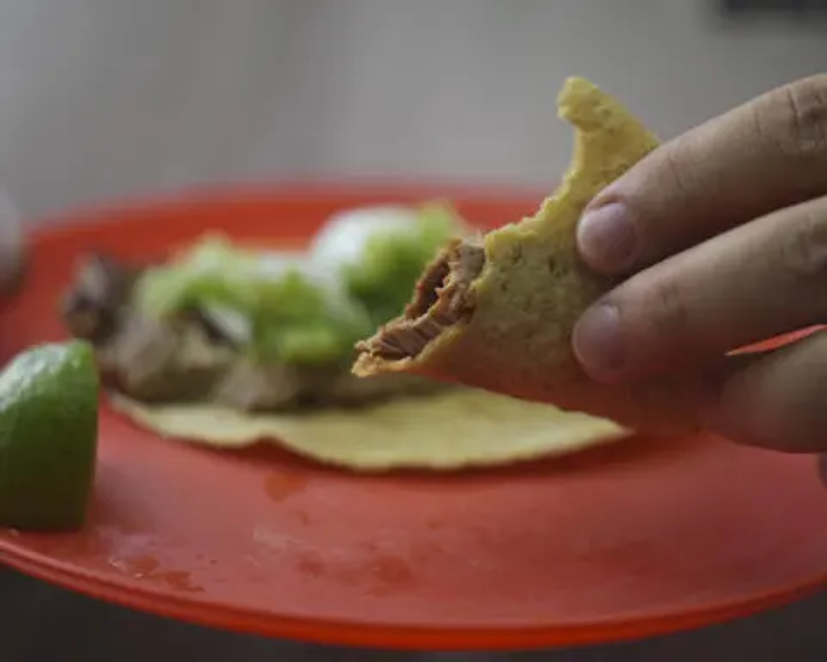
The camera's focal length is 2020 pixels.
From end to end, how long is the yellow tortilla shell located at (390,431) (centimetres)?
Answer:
13.0
